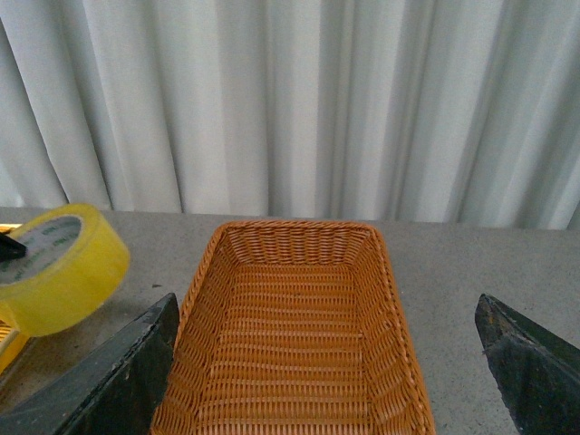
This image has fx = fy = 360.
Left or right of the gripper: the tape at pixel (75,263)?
Left.

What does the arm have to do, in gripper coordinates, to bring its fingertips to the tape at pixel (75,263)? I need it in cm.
Left by 20.0 cm, down by 12.2 cm and forward by 18.1 cm.

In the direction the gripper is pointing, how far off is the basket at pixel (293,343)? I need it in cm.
Approx. 21.8 cm.

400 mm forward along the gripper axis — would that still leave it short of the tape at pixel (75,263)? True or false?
False.

